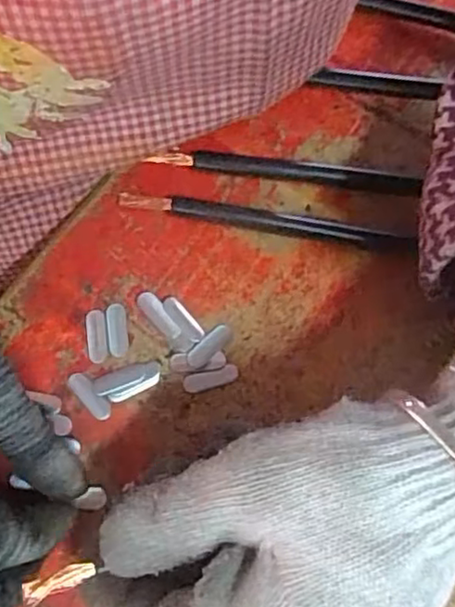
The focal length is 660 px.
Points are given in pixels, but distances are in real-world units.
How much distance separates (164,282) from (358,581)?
0.477 feet

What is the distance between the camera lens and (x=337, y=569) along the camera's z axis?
0.178 meters

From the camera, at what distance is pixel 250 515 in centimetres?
18.8

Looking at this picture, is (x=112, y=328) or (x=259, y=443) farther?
(x=112, y=328)

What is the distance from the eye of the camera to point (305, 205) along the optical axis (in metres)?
0.294

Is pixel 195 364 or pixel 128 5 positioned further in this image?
pixel 195 364

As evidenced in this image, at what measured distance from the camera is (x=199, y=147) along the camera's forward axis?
0.293 metres

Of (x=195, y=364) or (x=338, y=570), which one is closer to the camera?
(x=338, y=570)

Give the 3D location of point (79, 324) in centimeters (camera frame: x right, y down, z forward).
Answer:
(-6.3, 0.9, 27.1)

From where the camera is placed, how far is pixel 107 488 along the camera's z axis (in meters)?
0.255

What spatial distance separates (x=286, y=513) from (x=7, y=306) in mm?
152

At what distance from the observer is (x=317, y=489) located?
7.14 inches

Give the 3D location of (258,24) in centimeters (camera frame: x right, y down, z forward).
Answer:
(0.9, -9.0, 21.6)

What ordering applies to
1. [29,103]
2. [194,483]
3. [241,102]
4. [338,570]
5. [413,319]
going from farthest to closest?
[413,319] > [241,102] > [29,103] > [194,483] > [338,570]

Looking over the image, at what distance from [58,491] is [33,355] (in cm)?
5.9

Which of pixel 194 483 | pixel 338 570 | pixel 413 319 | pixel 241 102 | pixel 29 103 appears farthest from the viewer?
pixel 413 319

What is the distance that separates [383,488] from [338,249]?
0.133 meters

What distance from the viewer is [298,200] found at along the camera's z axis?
0.968 ft

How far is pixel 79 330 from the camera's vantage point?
0.887ft

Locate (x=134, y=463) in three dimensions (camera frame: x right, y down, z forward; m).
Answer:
(-0.037, 0.064, 0.258)

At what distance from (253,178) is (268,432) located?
5.46 inches

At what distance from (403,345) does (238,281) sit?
73 mm

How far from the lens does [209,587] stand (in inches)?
7.45
